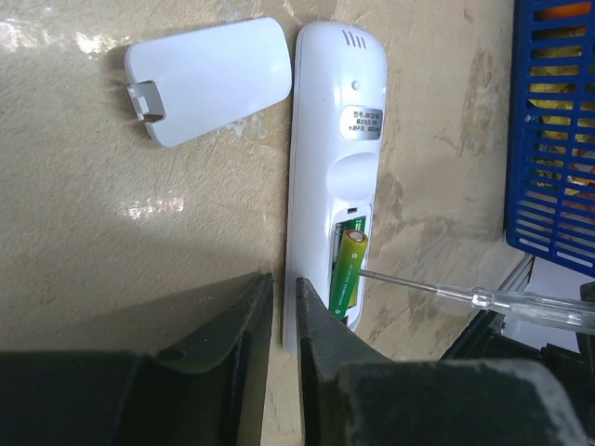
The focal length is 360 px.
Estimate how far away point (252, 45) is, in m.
0.115
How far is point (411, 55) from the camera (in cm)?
19.6
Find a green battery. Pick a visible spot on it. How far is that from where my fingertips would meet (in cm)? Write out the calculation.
Where the fingertips would meet: at (283, 285), depth: about 14.8 cm
Green battery: at (354, 241), depth: about 14.3 cm
Ahead = object depth - fingertip depth = 14.3 - 14.8 = -0.5 cm
Right of the fingertips: about 2.8 cm
Down from the fingertips: about -1.8 cm
Straight-line distance = sqrt(ahead^2 + right^2 + down^2) = sqrt((-0.5)^2 + 2.8^2 + (-1.8)^2) = 3.4 cm
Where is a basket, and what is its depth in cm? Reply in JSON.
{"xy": [550, 183], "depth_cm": 36.8}
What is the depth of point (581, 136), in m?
0.328
